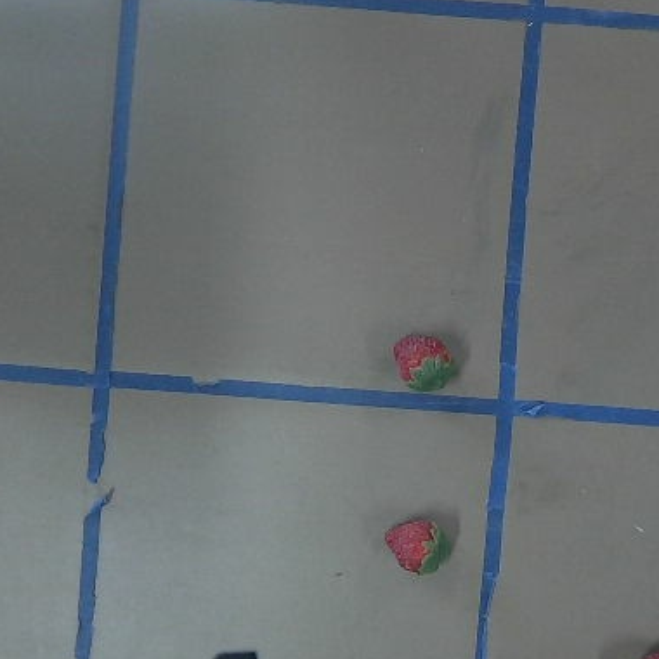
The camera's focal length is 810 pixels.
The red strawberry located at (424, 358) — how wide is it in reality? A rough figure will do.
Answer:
around 32 mm
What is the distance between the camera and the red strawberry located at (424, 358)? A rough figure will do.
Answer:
around 458 mm
